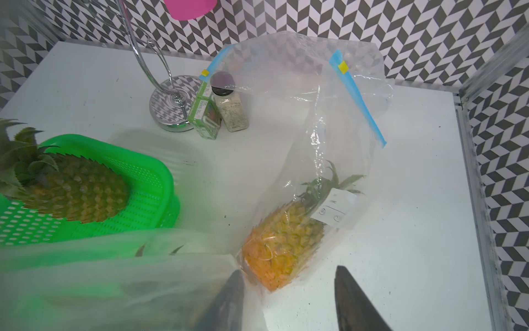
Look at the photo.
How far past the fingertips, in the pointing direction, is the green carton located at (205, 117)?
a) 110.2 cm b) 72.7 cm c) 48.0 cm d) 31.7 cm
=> d
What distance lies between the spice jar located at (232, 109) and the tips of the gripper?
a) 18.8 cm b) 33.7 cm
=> b
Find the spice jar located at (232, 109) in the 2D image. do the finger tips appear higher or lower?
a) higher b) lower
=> b
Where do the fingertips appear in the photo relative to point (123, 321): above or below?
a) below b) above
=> b
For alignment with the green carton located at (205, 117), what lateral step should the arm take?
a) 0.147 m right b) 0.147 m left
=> b
